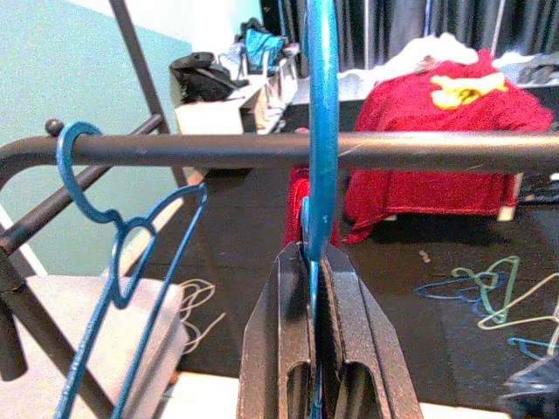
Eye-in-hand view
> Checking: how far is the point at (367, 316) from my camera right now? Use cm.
~8cm
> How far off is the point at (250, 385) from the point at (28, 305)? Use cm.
~30cm
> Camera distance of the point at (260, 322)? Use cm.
~8cm
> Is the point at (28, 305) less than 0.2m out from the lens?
nope
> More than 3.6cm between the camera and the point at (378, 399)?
yep
